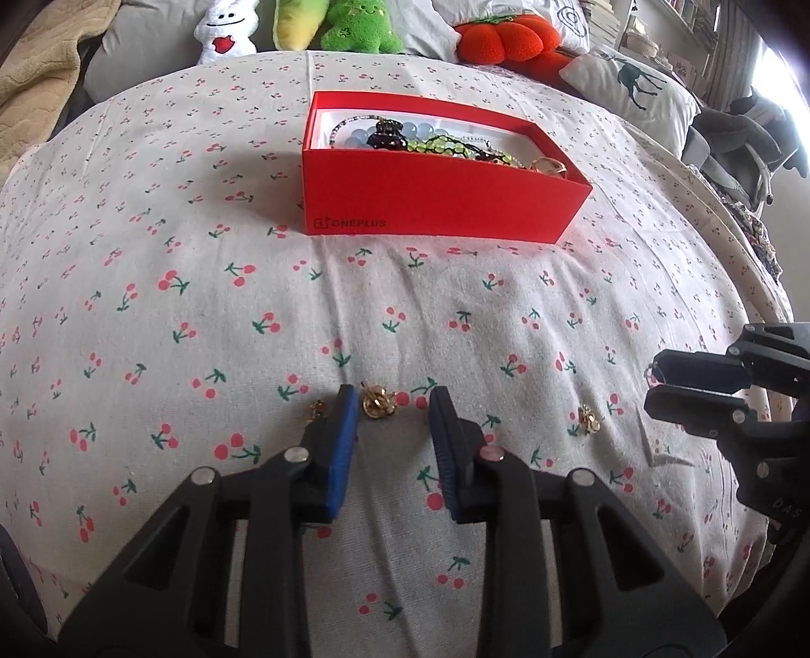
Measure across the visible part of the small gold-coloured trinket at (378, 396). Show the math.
Real size ≈ 1.3 cm
Edge pixels: (378, 384), (380, 418)
Size in the image = sqrt((380 - 378)^2 + (418 - 384)^2) = 34 px
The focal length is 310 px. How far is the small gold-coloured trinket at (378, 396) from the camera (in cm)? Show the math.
Distance = focal length * real size / size in the image = 310 * 1.3 / 34 = 11.9 cm
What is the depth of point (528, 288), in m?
0.16
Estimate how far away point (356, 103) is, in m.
0.18
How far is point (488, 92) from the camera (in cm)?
34.4
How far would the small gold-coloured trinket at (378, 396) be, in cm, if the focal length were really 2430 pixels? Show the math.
Distance = focal length * real size / size in the image = 2430 * 1.3 / 34 = 92.9 cm
